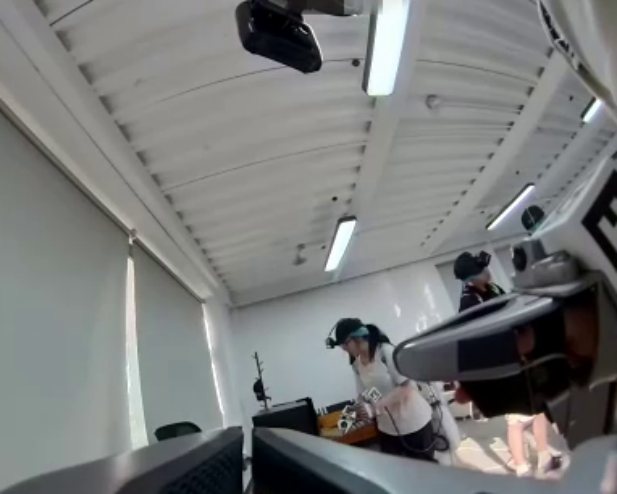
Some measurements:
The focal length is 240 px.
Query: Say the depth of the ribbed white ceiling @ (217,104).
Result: about 1.6 m
